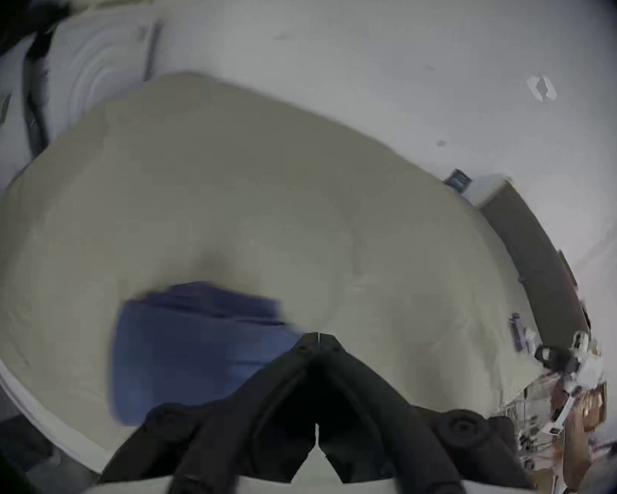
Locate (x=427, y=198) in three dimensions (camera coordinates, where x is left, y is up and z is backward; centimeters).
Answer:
(-48.3, 20.0, -76.6)

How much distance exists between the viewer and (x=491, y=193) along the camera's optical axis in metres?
1.071

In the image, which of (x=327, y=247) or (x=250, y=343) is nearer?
(x=250, y=343)

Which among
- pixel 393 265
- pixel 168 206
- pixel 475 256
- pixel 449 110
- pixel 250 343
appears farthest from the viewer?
pixel 449 110

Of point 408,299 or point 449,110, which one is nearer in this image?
point 408,299

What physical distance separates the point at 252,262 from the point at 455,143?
1.262 metres

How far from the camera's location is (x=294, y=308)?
295mm

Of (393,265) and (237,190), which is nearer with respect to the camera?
(237,190)

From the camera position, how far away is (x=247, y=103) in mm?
643

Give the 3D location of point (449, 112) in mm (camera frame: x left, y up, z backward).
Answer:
(-715, 702, -794)

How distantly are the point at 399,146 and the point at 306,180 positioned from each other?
81.5 centimetres

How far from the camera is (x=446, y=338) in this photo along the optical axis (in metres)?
0.373

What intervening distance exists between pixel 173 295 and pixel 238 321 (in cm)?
9.2

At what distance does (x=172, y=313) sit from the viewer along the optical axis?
0.217 m

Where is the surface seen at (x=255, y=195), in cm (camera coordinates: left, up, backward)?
(10.1, 9.7, -38.7)

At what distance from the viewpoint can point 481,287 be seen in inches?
22.32

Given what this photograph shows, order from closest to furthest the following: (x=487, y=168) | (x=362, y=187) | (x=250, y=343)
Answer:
(x=250, y=343) → (x=362, y=187) → (x=487, y=168)

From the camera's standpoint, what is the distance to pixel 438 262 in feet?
1.722

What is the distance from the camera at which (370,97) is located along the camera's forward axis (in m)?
0.813

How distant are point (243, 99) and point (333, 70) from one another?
16.71 inches

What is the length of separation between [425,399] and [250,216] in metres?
0.449

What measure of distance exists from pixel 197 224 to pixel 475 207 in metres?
1.537

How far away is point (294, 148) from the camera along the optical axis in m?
0.550
